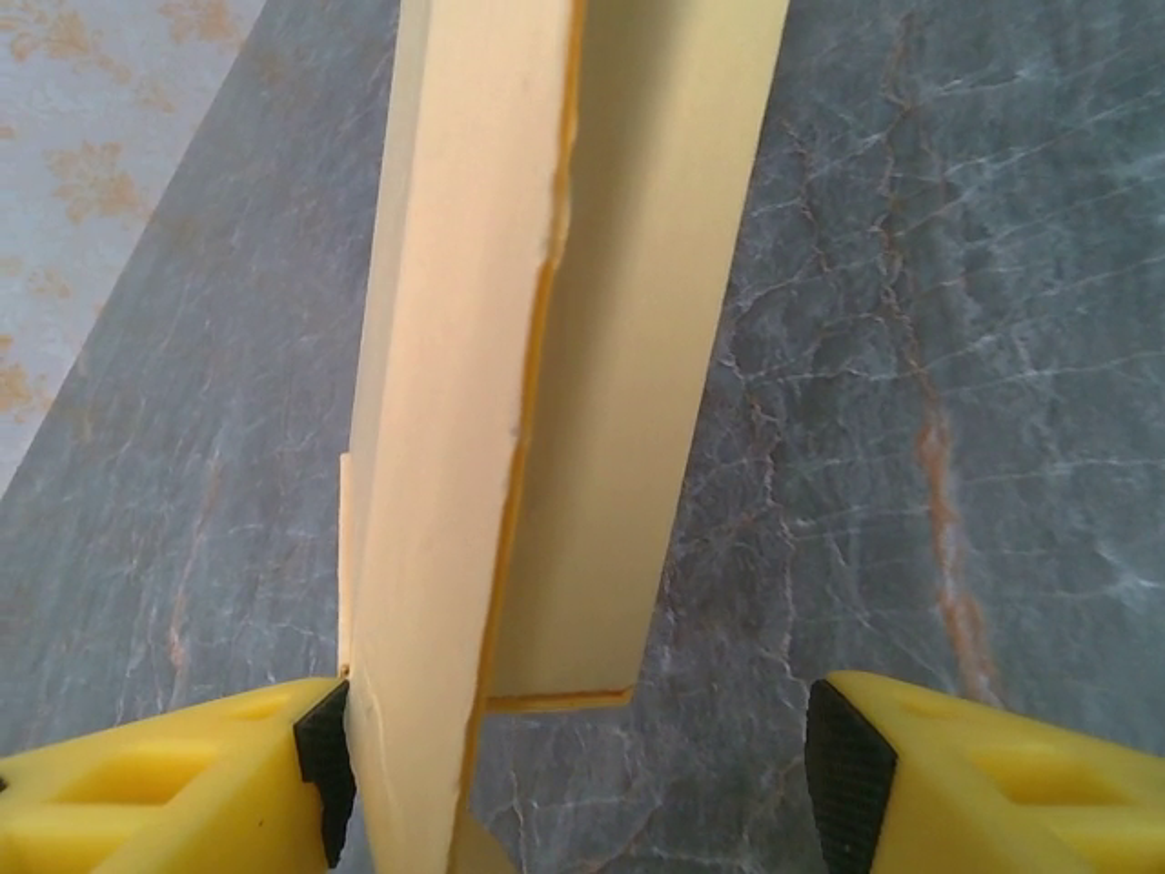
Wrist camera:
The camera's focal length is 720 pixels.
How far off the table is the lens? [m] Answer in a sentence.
It's 0.140 metres up.
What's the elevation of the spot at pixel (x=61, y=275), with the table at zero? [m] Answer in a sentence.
It's 0.026 metres up.
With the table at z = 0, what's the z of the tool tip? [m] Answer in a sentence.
The tips are 0.057 metres up.
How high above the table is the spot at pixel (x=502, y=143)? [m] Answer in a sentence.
It's 0.112 metres up.
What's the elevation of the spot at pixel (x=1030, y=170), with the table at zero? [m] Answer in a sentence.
It's 0.000 metres up.
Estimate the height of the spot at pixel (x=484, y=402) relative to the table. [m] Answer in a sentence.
It's 0.104 metres up.
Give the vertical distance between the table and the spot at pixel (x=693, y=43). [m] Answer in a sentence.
It's 0.103 metres up.
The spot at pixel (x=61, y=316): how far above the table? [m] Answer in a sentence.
It's 0.016 metres up.
